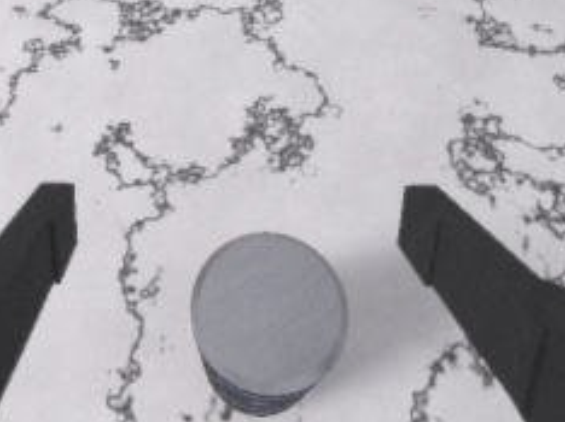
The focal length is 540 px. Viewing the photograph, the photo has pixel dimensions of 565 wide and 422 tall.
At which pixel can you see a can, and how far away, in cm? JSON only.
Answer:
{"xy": [266, 321], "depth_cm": 23.2}

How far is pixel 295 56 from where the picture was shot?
43.8 centimetres

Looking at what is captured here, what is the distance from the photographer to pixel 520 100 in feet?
1.432

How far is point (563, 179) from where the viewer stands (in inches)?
16.21

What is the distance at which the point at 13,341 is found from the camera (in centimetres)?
9.3

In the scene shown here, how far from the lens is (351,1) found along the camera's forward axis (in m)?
0.467

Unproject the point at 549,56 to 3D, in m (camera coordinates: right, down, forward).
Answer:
(0.213, -0.128, 0.456)

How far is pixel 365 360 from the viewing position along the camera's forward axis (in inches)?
13.86

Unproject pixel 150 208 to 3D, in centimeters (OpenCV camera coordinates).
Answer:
(-9.3, -0.3, 37.6)

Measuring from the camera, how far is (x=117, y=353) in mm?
339

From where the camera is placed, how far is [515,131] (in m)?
0.425
